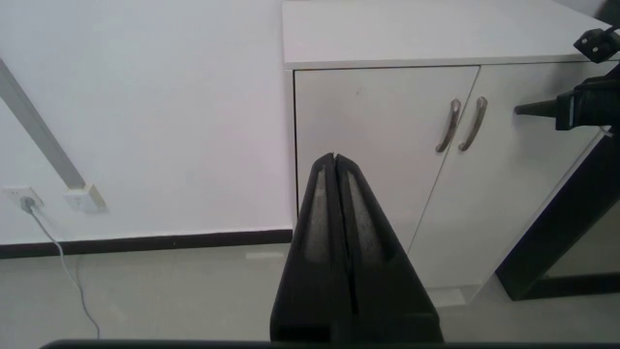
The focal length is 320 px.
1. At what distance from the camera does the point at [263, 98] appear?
Approximately 30.7 in.
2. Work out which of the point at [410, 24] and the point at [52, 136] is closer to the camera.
The closer one is the point at [410, 24].
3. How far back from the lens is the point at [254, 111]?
Maybe 31.6 in.
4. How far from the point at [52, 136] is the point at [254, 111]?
Straight line: 20.4 in.
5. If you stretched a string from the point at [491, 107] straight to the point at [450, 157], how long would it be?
4.2 in or so.
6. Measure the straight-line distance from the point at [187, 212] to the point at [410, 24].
Around 33.9 in, point to point.
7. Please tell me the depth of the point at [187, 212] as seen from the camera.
Close to 41.3 in.
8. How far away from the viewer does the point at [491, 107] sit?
Depth: 19.4 in.
